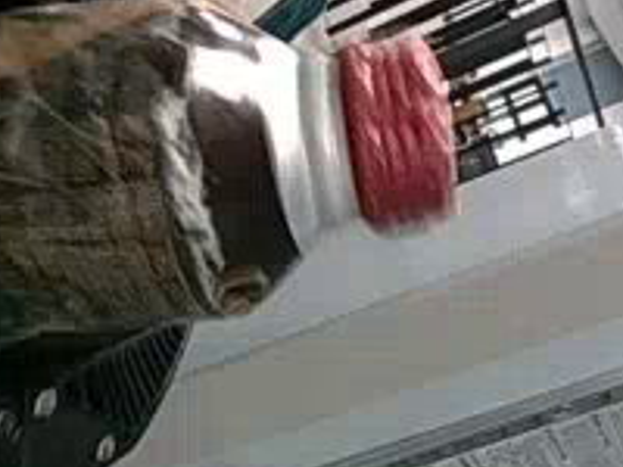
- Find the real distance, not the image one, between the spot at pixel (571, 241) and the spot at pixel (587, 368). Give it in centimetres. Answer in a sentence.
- That's roughly 7.0 cm.
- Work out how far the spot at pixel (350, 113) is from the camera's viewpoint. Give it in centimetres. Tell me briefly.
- Maybe 12.6 cm.
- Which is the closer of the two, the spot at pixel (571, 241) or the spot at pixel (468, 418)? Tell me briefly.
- The spot at pixel (571, 241), I think.
